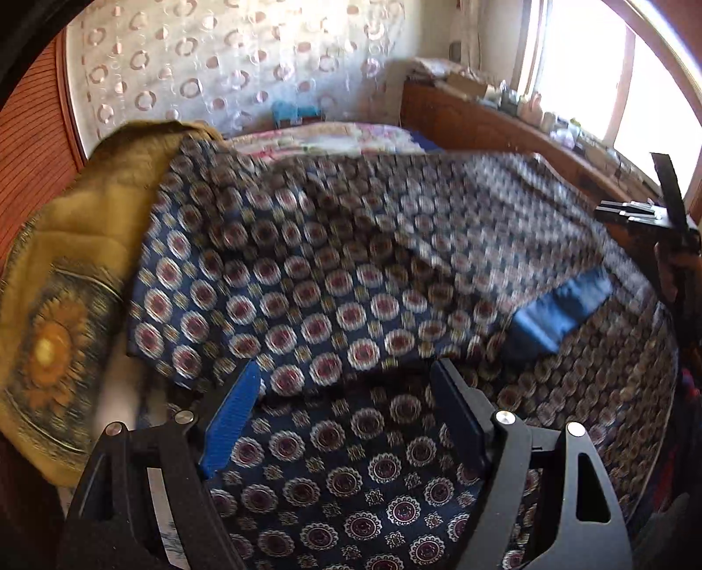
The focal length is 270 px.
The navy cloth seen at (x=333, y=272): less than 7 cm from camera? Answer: no
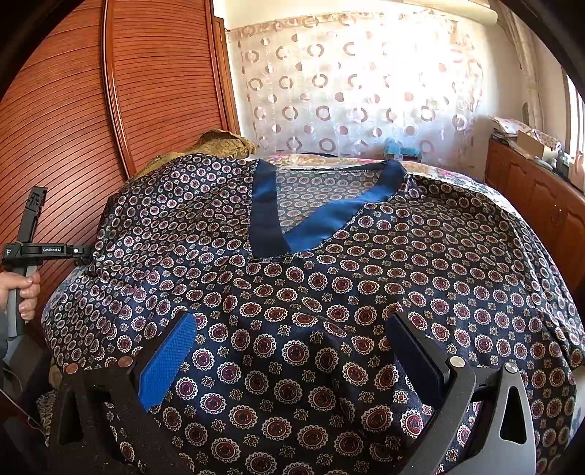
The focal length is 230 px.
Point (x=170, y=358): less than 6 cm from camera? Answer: no
